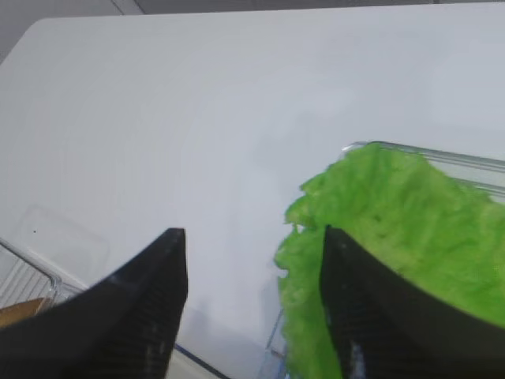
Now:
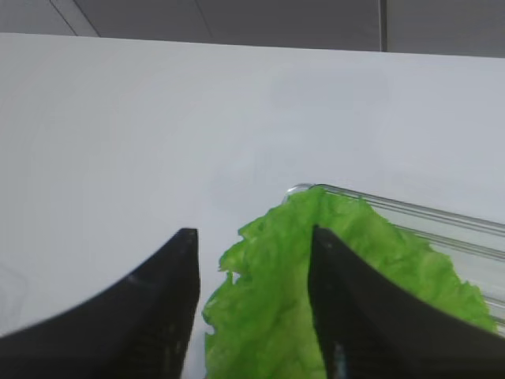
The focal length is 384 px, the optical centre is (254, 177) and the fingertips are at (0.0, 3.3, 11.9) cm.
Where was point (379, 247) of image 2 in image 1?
[438, 199]
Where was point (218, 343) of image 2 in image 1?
[292, 284]
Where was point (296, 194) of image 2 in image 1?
[352, 151]
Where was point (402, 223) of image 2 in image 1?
[461, 176]
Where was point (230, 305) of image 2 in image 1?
[300, 250]
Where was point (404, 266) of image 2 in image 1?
[463, 217]
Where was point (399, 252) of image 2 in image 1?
[458, 204]
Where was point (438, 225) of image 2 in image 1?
[499, 176]
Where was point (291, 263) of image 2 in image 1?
[352, 214]
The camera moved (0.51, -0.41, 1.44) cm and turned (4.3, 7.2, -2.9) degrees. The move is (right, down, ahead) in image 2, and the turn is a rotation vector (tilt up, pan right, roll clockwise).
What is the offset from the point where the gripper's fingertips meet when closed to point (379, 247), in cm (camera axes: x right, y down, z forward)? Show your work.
Same point in image 1: (438, 199)
Lens distortion: small
Corrected for the turn = (438, 199) rotated by (-4.3, -7.2, 2.9) degrees = (381, 234)
Shift in y = 234 - 247 = -13 px
Pixels from centre = 234 - 177 = 57 px
Depth = (focal length * move down - pixels from centre * move ahead) / shift = (384 * (-0.41) - 57 * 1.44) / (-13) = (-157.44 - 82.08) / (-13) = -239.52 / (-13) = 18.4 cm
Right of the camera = (x - centre x) * depth / focal length = (379 - 254) * 18.4 / 384 = 6.0 cm
Down from the camera = (y - centre y) * depth / focal length = (247 - 177) * 18.4 / 384 = 3.4 cm
Offset = (right, down, depth) - fingertips = (6.0, 3.4, 18.4) - (0.0, 3.3, 11.9) = (6.0, 0.1, 6.5) cm
Between the fingers? no
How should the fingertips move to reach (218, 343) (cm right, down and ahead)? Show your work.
Same point in image 1: (292, 284)
Lens distortion: small
Corrected for the turn = (292, 284) rotated by (-4.3, -7.2, 2.9) degrees = (238, 316)
Shift in y = 316 - 343 = -27 px
Pixels from centre = 316 - 177 = 139 px
Depth = (focal length * move down - pixels from centre * move ahead) / shift = (384 * (-0.41) - 139 * 1.44) / (-27) = (-157.44 - 200.16) / (-27) = -357.6 / (-27) = 13.2 cm
Right of the camera = (x - centre x) * depth / focal length = (218 - 254) * 13.2 / 384 = -1.2 cm
Down from the camera = (y - centre y) * depth / focal length = (343 - 177) * 13.2 / 384 = 5.7 cm
Offset = (right, down, depth) - fingertips = (-1.2, 5.7, 13.2) - (0.0, 3.3, 11.9) = (-1.2, 2.4, 1.3) cm
Between the fingers? no
